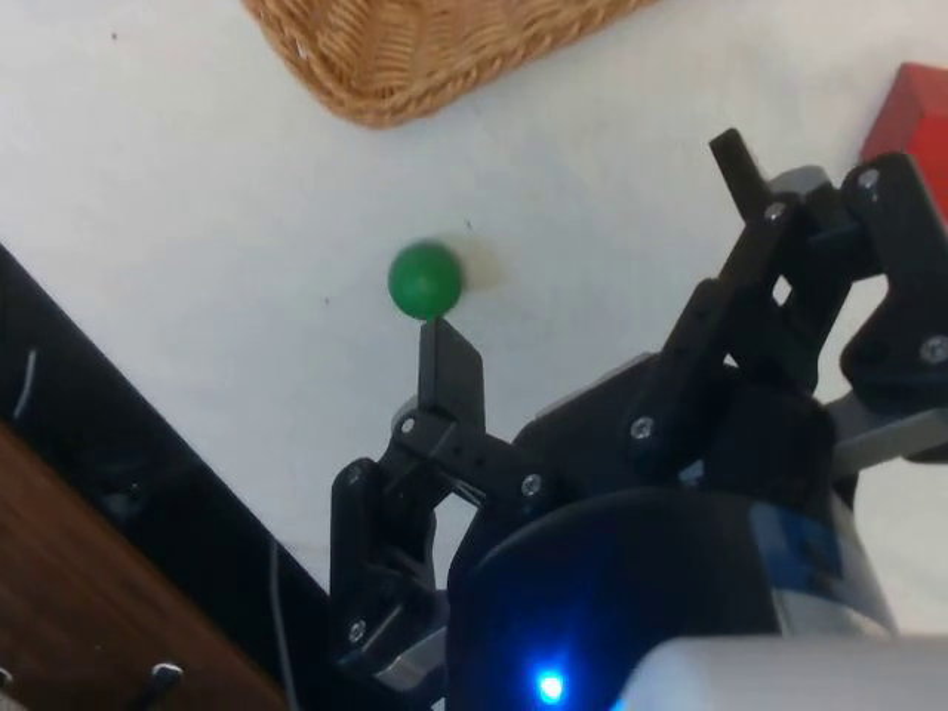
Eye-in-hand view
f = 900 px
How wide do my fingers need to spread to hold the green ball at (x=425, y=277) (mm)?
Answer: Somewhere near 46 millimeters.
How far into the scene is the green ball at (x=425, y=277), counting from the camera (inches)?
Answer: Approximately 19.6 inches.
